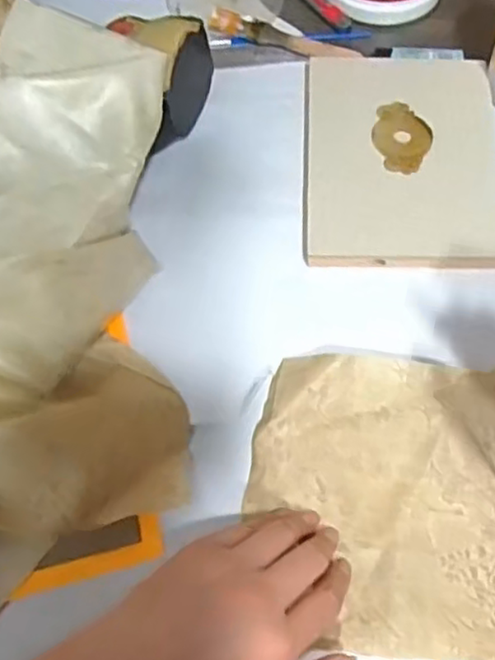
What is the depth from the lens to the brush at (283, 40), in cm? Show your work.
Edges: (213, 11), (359, 56)
Physical size across the view ≈ 13.2 cm
Apparent size = √((359 − 213)² + (56 − 11)²) = 153 px
Focal length ≈ 650 px
Distance from the camera = focal length × physical size ÷ apparent size = 650 × 13.2 ÷ 153 = 56.1 cm
